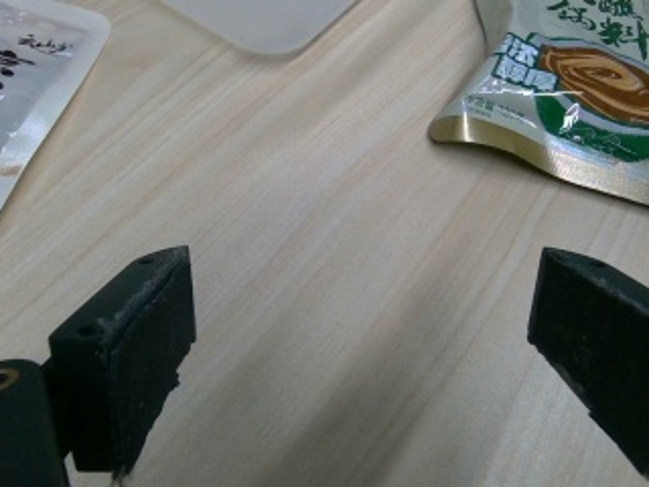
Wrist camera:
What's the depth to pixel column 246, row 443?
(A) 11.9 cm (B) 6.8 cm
(A)
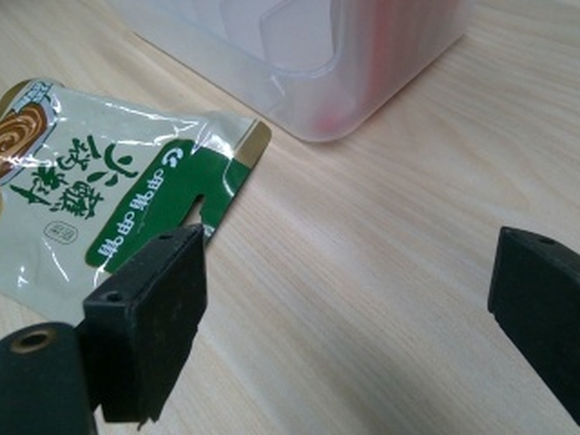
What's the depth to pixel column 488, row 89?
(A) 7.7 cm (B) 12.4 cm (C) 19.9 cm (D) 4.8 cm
(C)
